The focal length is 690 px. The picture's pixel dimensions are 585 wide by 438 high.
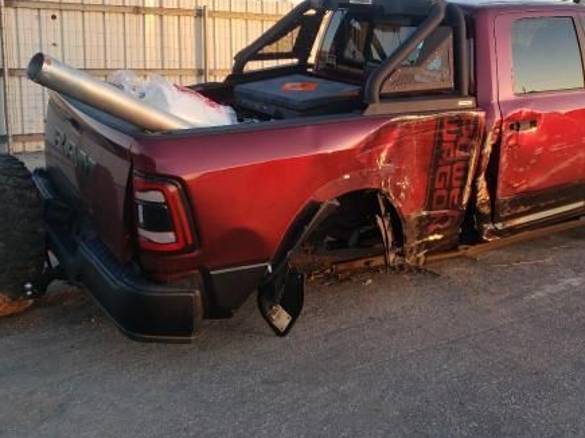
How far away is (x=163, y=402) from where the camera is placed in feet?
10.5

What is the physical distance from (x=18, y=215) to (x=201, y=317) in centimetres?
122

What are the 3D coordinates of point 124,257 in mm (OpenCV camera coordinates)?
(-773, 175, 3262)

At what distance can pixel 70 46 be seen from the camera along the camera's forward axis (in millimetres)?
10247

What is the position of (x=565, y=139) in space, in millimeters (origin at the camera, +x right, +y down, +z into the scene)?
(1802, -527, 4436)

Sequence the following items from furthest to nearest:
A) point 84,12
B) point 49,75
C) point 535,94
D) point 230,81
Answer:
point 84,12 → point 230,81 → point 535,94 → point 49,75

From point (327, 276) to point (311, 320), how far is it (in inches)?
10.9

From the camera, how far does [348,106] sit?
3923mm

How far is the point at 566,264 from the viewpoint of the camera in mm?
5058

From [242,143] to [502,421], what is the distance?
5.53 feet

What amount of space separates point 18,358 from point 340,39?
2.94 metres

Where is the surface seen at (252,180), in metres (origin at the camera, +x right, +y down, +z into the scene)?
(-0.18, -0.18, 3.17)

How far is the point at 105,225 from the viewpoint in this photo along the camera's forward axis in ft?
11.2

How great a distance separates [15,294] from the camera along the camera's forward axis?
3.83 meters

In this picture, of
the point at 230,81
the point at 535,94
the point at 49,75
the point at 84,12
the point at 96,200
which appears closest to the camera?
the point at 49,75

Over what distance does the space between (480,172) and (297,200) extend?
1345 millimetres

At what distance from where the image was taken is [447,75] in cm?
397

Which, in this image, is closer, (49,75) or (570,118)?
(49,75)

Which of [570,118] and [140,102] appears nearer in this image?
[140,102]

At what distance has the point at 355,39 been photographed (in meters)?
4.79

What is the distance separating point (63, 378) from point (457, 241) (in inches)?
92.4

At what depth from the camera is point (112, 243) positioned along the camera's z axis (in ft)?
11.0

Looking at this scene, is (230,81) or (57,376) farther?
(230,81)
